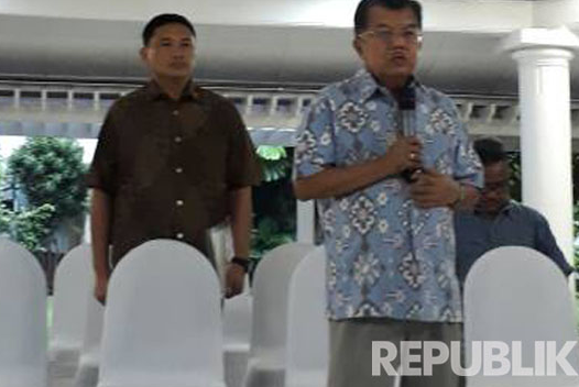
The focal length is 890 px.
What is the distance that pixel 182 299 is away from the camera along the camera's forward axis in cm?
287

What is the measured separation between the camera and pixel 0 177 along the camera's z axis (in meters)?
8.53

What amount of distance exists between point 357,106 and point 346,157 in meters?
0.13

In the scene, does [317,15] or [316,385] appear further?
[317,15]

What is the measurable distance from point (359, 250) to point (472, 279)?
3.20ft

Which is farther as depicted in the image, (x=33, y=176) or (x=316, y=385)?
(x=33, y=176)

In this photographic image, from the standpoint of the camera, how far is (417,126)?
2.13m

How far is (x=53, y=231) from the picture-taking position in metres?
7.84

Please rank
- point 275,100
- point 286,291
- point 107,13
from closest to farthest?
1. point 286,291
2. point 107,13
3. point 275,100

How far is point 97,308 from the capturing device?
3781 mm

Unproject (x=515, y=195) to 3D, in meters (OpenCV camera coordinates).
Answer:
(2.13, 0.01, 8.43)

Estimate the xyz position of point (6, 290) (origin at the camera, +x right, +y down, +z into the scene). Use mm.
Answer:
(-954, 328, 2966)

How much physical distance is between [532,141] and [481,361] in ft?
13.4

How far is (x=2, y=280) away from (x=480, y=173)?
1.65 meters

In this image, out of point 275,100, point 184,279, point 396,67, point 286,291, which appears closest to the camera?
point 396,67

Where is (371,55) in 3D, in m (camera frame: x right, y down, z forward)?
(0.20, -0.33, 2.14)

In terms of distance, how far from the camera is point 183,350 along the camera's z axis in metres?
2.90

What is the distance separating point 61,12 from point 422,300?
485 centimetres

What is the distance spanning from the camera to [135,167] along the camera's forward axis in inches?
116

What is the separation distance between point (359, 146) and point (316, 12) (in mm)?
4556

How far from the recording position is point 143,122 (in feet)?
9.74

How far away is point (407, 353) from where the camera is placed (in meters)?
2.07

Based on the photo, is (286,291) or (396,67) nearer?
(396,67)
